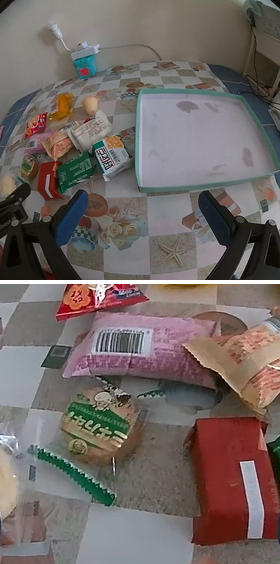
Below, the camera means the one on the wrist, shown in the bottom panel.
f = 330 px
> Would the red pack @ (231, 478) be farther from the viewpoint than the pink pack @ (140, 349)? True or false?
false
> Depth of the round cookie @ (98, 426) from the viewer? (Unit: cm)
20.0 cm
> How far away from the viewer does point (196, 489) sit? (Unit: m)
0.195 m
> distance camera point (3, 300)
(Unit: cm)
31.6 cm
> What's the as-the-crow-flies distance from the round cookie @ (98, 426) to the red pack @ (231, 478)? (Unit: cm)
8.5 cm
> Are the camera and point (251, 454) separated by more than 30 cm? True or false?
false
